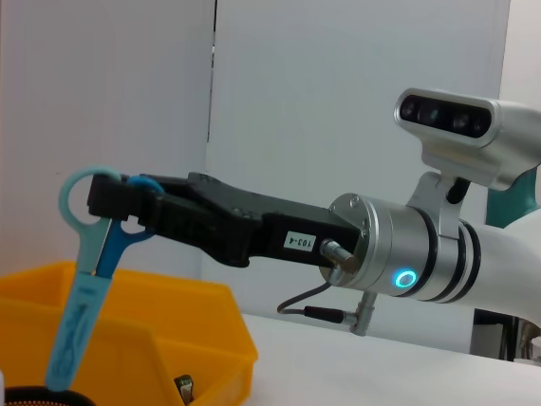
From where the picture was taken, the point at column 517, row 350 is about 230 centimetres away.
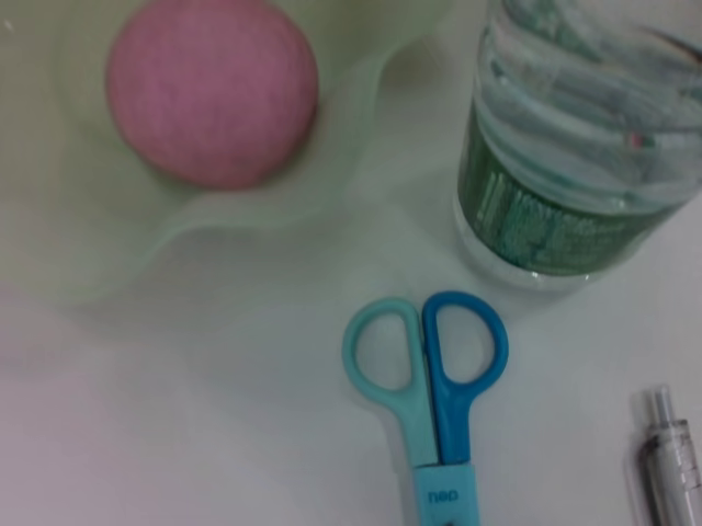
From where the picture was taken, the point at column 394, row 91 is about 25 centimetres away.
